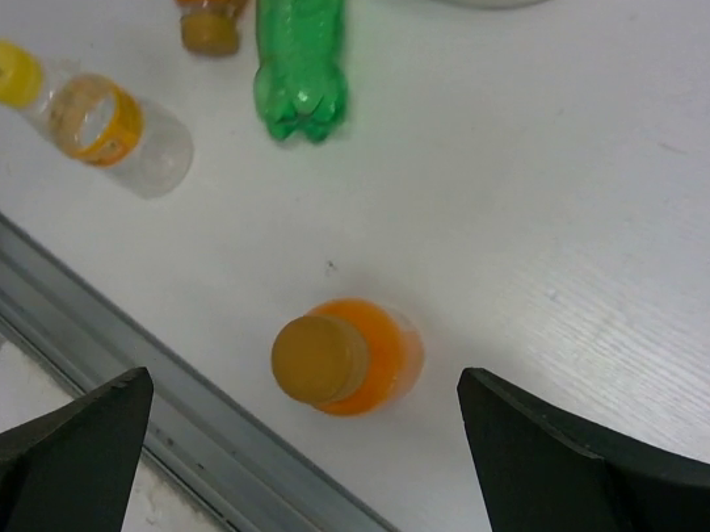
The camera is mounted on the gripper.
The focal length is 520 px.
**Question:** Leaving out the nearer of the orange bottle at pixel <348, 357> and the green bottle at pixel <298, 84> to the camera, is the green bottle at pixel <298, 84> the one left?
**Answer:** yes

**Question:** With pixel rows counted downward from the top edge, which has the smaller row number, the orange bottle at pixel <348, 357> or the green bottle at pixel <298, 84>?
**Answer:** the green bottle

**Question:** Suppose a depth sensor's output is colored so far things are bright and near things are dark. Which of the orange bottle at pixel <348, 357> or the green bottle at pixel <298, 84> shows up brighter?
**Answer:** the green bottle

